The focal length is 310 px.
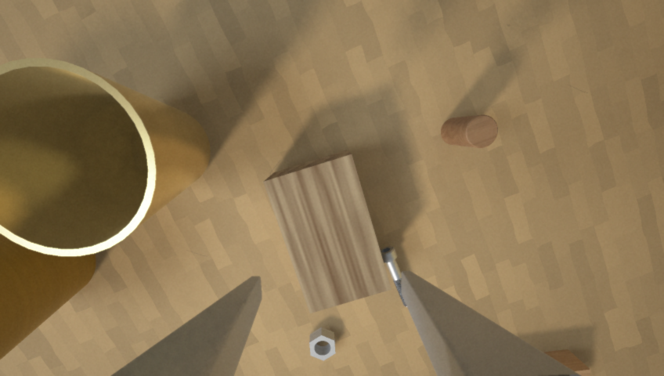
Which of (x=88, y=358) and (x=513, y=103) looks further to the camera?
(x=88, y=358)

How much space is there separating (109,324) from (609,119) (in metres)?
0.404

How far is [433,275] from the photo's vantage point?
0.785ft

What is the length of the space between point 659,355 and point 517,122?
0.238 m

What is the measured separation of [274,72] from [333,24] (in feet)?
0.165

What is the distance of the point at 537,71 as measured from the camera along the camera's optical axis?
213 mm

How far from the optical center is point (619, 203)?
0.763ft

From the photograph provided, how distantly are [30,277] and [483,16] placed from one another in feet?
1.044

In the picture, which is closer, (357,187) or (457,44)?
(357,187)

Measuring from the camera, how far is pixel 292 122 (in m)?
0.215

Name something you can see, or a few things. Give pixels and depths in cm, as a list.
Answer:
- nut (322,349): 24.4 cm
- block (328,231): 18.8 cm
- cup (87,157): 17.8 cm
- cylinder (470,131): 18.0 cm
- bolt (393,268): 22.7 cm

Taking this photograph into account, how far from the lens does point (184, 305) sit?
0.239 meters

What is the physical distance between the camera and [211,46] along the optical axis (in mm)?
205

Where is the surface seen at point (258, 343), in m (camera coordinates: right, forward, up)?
(-0.058, 0.246, -0.124)

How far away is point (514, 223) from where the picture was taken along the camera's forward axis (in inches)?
9.19

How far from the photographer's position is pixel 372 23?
0.205m

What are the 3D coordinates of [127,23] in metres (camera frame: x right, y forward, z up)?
(-0.133, 0.201, 0.107)

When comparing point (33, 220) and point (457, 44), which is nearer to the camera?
point (33, 220)
